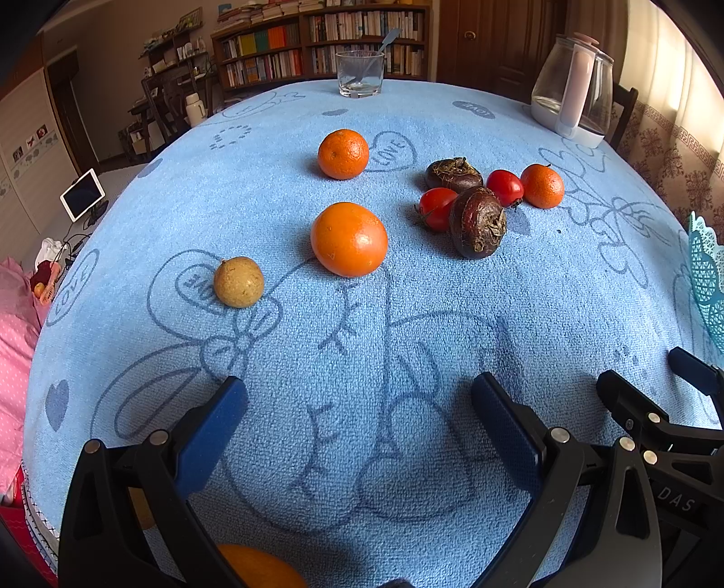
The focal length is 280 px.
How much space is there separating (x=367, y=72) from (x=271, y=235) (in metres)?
0.348

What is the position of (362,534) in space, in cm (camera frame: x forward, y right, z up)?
(7.5, 0.1, -8.7)

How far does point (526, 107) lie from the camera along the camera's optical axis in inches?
14.43

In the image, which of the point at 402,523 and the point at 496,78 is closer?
the point at 402,523

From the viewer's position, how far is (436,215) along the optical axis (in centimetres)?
15.3

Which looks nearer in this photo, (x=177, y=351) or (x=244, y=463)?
(x=244, y=463)

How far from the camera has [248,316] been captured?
132mm

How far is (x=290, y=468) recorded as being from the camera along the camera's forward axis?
90mm

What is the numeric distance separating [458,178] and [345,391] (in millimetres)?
153

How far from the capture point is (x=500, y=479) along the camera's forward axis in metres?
0.082

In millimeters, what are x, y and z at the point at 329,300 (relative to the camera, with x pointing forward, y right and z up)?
(137, -15, -1)

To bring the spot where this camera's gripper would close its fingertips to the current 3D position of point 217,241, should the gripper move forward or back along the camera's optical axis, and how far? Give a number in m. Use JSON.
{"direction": "forward", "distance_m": 0.034}

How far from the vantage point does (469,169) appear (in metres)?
0.174

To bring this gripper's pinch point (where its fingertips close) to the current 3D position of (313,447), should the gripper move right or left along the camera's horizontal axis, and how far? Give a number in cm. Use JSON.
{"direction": "left", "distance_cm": 1.7}

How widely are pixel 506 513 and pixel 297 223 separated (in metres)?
0.191

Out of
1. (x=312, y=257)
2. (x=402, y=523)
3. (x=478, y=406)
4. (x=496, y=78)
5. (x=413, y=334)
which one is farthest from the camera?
(x=496, y=78)

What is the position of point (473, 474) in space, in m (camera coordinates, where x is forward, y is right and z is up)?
(0.085, 0.044, -0.068)

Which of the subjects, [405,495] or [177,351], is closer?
[405,495]

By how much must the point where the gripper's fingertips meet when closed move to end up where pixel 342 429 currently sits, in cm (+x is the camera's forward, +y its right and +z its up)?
(-3.1, -0.6, -1.6)

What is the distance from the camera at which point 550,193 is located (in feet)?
0.545

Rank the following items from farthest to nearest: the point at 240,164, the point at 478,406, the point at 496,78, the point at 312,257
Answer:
1. the point at 496,78
2. the point at 240,164
3. the point at 312,257
4. the point at 478,406

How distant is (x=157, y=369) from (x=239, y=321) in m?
0.053

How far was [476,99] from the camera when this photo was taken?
354mm

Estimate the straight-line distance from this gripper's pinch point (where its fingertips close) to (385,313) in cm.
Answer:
3.0

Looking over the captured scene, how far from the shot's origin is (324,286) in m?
0.142

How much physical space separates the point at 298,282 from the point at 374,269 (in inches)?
1.59

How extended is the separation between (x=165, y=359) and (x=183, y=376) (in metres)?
0.017
